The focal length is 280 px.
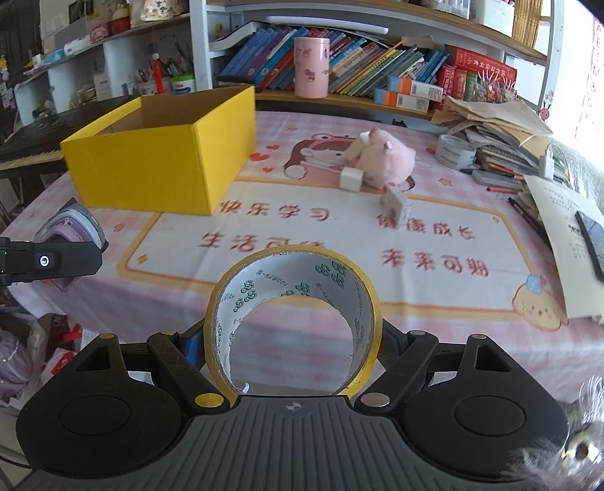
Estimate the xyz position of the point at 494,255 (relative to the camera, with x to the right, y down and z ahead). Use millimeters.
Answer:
(257, 6, 290)

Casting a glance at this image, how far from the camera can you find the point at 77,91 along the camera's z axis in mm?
789

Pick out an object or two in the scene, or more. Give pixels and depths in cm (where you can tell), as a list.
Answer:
- pink printed mat (339,234): 31.1 cm
- pink plush pig (385,159): 33.8 cm
- grey tape roll (455,149): 43.6 cm
- keyboard (26,147)
- pink cup (311,66): 57.0 cm
- table (182,242): 30.0 cm

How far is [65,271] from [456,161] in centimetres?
57.3

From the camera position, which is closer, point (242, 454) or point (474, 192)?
point (242, 454)

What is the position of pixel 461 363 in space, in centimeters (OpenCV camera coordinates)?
(4.8, 3.2, 6.5)

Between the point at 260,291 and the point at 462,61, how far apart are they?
2.700 ft

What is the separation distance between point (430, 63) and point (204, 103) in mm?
591

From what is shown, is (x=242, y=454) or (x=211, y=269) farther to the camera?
(x=211, y=269)

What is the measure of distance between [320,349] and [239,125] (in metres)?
0.321

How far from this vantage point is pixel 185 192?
31.2 cm

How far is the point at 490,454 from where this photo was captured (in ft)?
0.105

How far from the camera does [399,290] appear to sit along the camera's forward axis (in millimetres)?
255

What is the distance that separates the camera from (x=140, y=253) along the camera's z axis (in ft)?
0.939

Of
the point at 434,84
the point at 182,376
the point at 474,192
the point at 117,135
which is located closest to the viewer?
the point at 182,376

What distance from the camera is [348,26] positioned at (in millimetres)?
532

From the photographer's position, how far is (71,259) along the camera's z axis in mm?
118

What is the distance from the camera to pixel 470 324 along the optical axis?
8.79 inches
